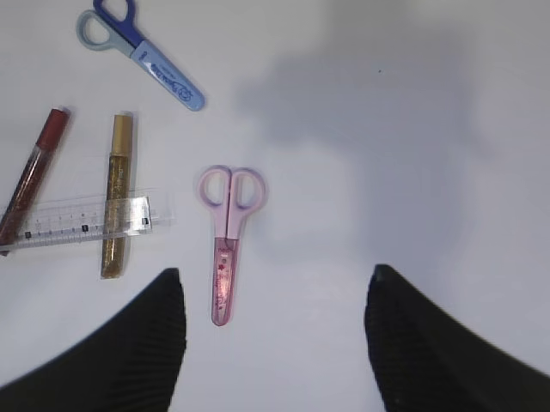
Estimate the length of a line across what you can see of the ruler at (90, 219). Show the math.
Physical size ~ 12.4 cm
Edge pixels: (22, 227), (165, 211)
Size in the image = sqrt((165 - 22)**2 + (227 - 211)**2) = 144 px
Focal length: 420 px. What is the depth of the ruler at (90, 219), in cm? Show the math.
Distance from the camera = focal length * physical size / size in the image = 420 * 12.4 / 144 = 36.2 cm
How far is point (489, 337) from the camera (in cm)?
30.6
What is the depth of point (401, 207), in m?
0.312
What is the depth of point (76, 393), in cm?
6.4
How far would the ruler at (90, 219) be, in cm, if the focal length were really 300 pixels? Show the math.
Distance from the camera = focal length * physical size / size in the image = 300 * 12.4 / 144 = 25.8 cm
